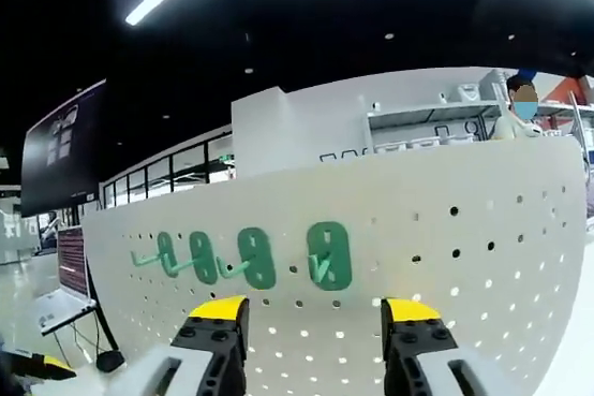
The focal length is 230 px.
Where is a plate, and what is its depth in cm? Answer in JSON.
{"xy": [471, 262], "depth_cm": 11.0}
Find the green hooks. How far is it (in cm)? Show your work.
Position in the image: (329, 254)
Endpoints: (309, 257), (350, 254)
Size in the image = sqrt((350 - 309)**2 + (257 - 254)**2) = 41 px
Real size ~ 2.5 cm
Distance from the camera = focal length * real size / size in the image = 230 * 2.5 / 41 = 14.0 cm
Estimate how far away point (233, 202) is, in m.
0.153
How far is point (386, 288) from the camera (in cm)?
12.5
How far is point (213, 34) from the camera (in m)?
1.688
